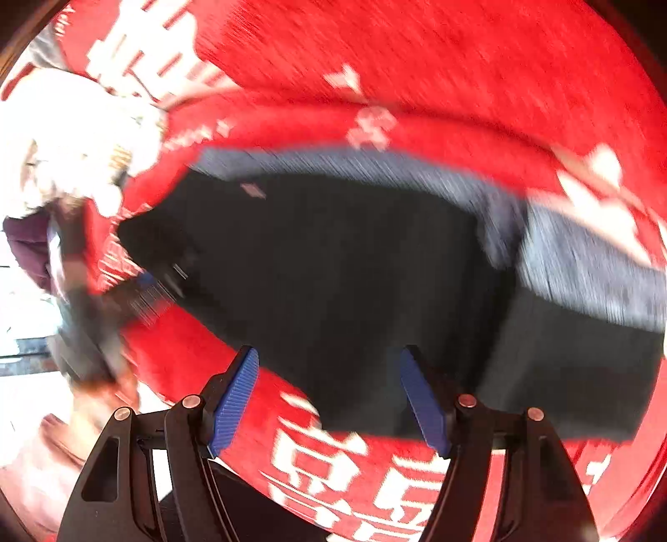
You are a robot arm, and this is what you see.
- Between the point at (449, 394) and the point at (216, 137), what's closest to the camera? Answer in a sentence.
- Looking at the point at (449, 394) and the point at (216, 137), the camera sits closer to the point at (449, 394).
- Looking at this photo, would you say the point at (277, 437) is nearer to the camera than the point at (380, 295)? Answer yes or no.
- No.
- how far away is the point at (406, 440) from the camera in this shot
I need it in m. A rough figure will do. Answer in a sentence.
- The range from the camera to the point at (406, 440) is 0.17 m.
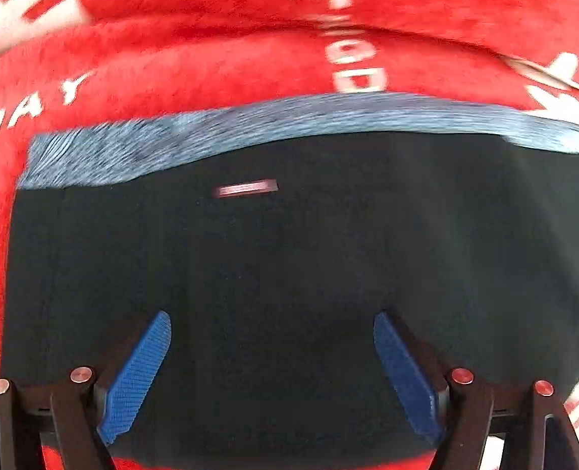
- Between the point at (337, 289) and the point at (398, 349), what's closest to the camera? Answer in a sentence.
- Looking at the point at (337, 289) and the point at (398, 349), the camera sits closer to the point at (398, 349).
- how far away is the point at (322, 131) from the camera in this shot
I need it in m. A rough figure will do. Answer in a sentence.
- The range from the camera to the point at (322, 131) is 0.18 m.
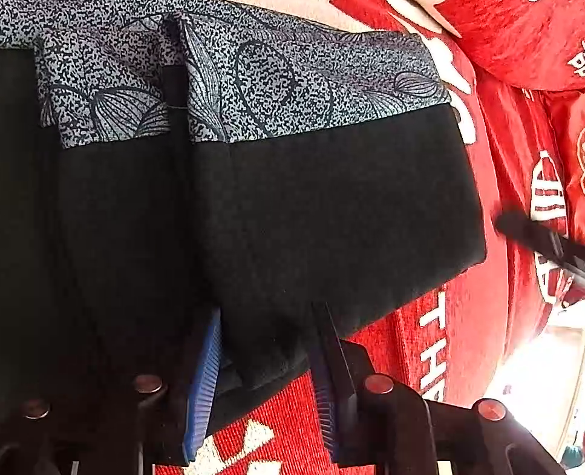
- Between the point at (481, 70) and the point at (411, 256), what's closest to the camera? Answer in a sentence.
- Looking at the point at (481, 70) and the point at (411, 256), the camera sits closer to the point at (411, 256).
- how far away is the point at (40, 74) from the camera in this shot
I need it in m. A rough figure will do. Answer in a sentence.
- The range from the camera to the point at (40, 74) is 0.11 m.
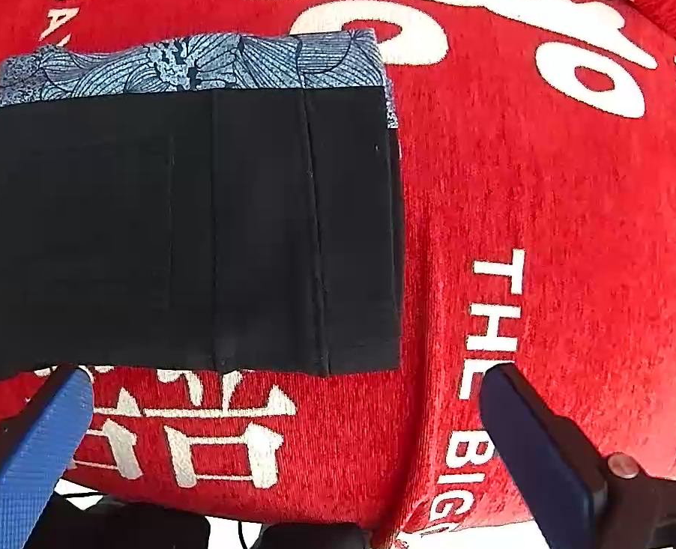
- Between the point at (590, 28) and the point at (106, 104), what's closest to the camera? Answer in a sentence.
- Looking at the point at (590, 28) and the point at (106, 104), the camera sits closer to the point at (106, 104).
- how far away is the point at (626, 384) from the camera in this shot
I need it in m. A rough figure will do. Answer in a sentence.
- The range from the camera to the point at (626, 384) is 0.30 m.
